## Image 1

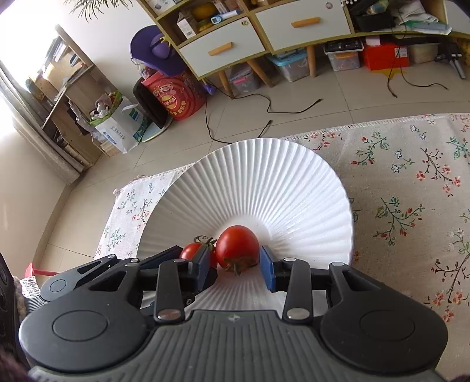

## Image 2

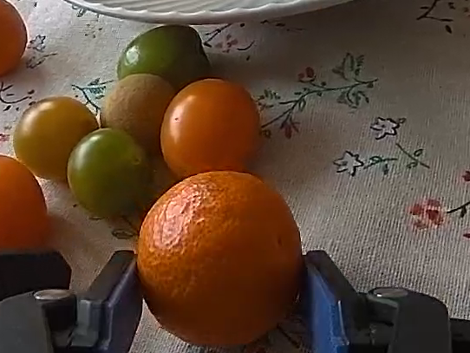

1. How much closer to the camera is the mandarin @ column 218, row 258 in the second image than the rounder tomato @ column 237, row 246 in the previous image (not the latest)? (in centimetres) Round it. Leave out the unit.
4
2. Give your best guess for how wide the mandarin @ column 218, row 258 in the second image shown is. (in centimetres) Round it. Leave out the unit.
3
